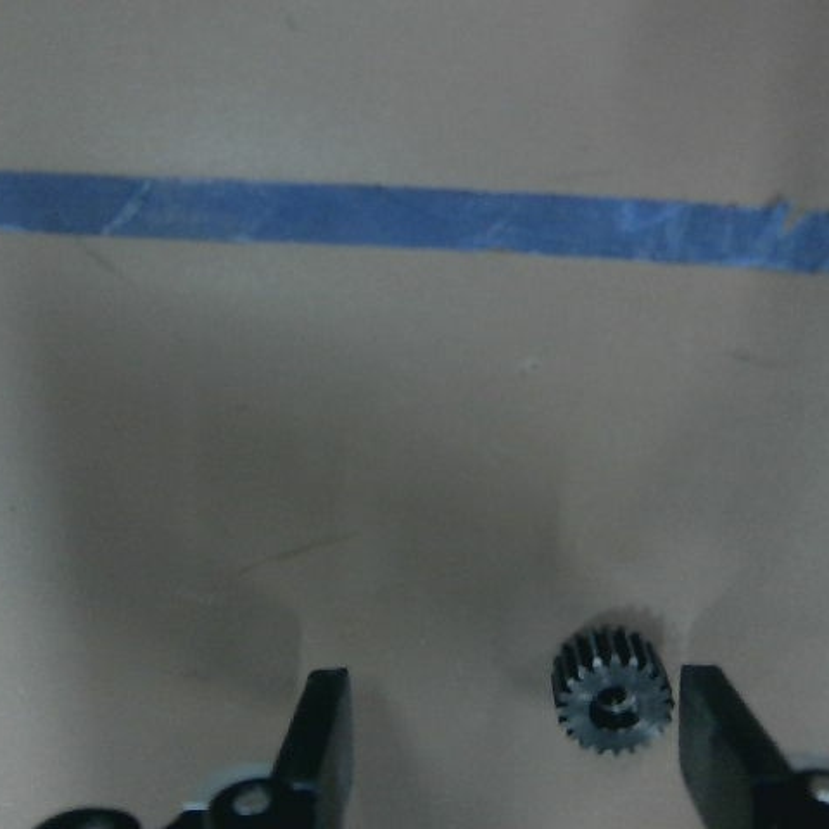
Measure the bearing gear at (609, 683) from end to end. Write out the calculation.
Actual size ≈ 2.2 cm
Opposite edges: (597, 630), (624, 748)
Size in pixels = √((624 − 597)² + (748 − 630)²) = 121 px
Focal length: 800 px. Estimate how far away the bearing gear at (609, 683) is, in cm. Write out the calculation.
Depth = focal length × actual size ÷ size in pixels = 800 × 2.2 ÷ 121 = 14.5 cm
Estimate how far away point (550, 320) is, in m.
0.138
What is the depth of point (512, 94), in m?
0.128
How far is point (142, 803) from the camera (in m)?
0.171
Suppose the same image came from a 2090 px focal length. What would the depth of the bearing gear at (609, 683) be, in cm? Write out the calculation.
Depth = focal length × actual size ÷ size in pixels = 2090 × 2.2 ÷ 121 = 38.0 cm
